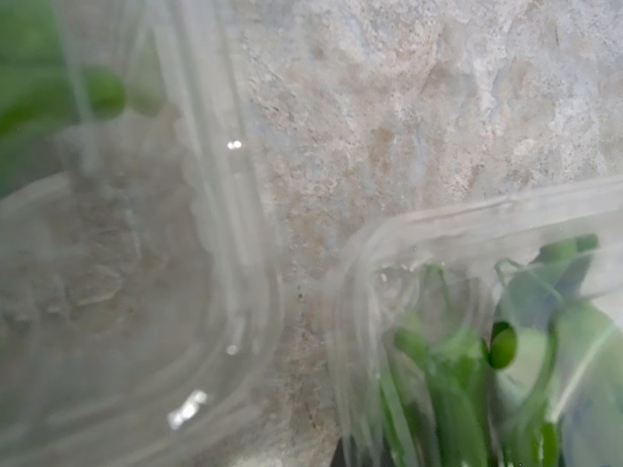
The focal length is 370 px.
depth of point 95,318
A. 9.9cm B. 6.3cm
A. 9.9cm

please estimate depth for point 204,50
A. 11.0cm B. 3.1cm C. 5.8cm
A. 11.0cm

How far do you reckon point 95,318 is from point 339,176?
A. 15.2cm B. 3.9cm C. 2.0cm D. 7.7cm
D. 7.7cm

